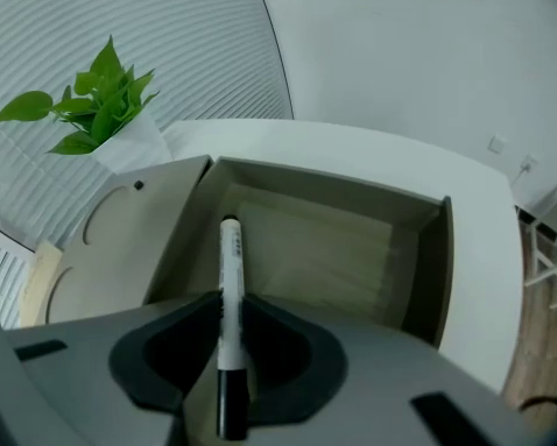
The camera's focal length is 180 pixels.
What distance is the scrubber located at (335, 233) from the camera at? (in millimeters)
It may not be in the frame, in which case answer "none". none
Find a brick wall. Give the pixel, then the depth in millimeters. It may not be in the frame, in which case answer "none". none
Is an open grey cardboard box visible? Yes
